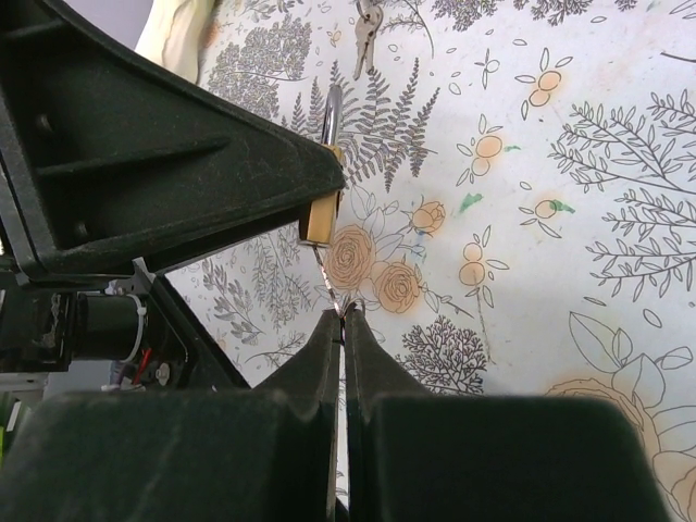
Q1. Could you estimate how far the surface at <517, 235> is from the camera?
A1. Approximately 18.5 cm.

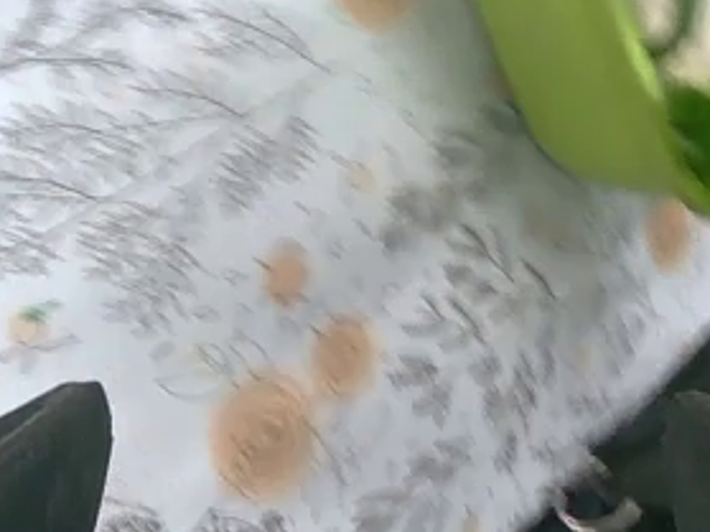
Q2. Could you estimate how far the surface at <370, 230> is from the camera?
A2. Approximately 36.1 cm.

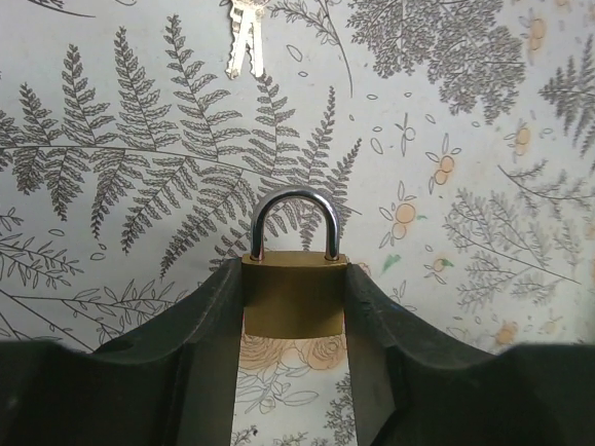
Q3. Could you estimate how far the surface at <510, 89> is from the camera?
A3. Approximately 22.8 cm.

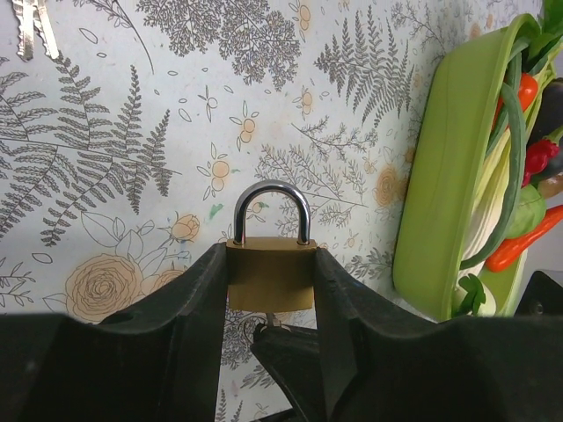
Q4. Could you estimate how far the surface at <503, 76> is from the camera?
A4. Approximately 32.2 cm.

